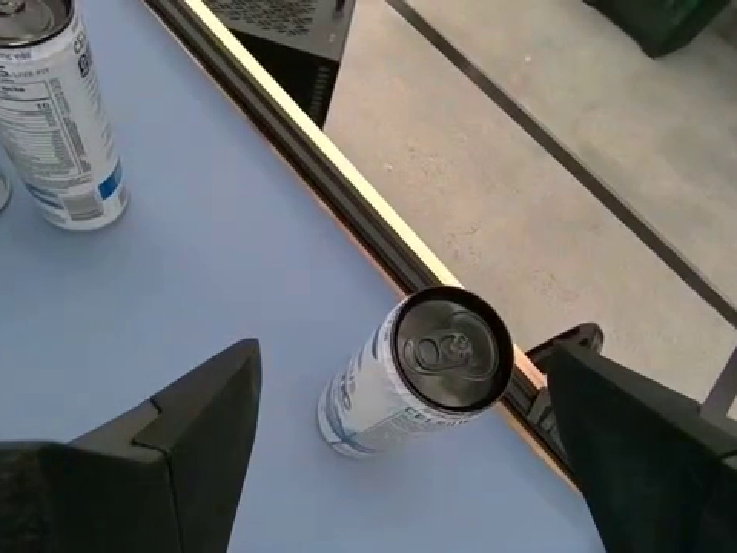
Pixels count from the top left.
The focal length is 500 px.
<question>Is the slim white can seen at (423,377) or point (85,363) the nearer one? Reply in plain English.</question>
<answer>The slim white can seen at (423,377) is closer to the camera.</answer>
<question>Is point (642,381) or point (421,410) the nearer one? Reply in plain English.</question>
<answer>Point (642,381) is closer to the camera.</answer>
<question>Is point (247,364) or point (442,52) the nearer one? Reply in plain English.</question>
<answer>Point (247,364) is closer to the camera.</answer>
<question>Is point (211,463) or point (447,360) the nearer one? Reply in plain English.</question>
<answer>Point (211,463) is closer to the camera.</answer>
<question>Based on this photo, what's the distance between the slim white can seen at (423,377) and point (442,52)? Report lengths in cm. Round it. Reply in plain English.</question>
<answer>It comes to 189 cm.</answer>
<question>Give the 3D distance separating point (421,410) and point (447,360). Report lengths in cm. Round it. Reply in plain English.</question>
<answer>Around 2 cm.</answer>
